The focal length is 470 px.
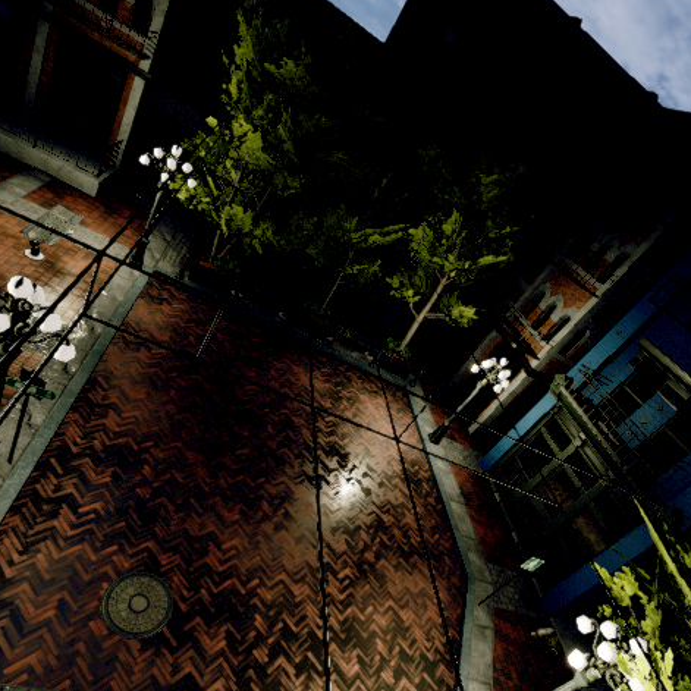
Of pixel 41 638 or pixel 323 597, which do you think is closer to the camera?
pixel 323 597

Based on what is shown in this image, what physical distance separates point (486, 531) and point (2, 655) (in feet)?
37.2

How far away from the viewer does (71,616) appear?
629 centimetres

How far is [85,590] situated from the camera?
666cm

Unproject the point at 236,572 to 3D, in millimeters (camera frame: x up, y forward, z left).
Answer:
(-4137, 8137, 1956)

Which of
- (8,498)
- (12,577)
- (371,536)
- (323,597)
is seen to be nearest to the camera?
(323,597)

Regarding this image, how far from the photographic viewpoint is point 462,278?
1561 cm

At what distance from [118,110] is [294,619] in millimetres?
17897

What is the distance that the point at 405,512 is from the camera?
39.5 ft

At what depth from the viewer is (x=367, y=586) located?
9426mm

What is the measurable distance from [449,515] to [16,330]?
1095 cm

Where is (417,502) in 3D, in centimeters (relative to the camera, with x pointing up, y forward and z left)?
(-440, 1265, -200)

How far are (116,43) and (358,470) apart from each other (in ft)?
49.0

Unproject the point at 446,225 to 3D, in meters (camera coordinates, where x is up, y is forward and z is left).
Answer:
(3.56, 14.66, -3.09)

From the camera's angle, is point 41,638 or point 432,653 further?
point 432,653

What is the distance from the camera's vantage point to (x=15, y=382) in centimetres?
619

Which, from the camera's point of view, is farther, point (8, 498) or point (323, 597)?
point (8, 498)

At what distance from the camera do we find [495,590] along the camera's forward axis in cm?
1120

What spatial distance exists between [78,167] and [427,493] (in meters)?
15.6

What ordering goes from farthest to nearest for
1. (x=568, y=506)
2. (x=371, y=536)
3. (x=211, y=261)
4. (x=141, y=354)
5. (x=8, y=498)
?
(x=211, y=261), (x=568, y=506), (x=141, y=354), (x=371, y=536), (x=8, y=498)

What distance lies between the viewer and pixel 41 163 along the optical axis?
52.4 feet

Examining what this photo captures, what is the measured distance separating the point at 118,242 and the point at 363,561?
11.9 meters

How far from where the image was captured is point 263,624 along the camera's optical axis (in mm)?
7614
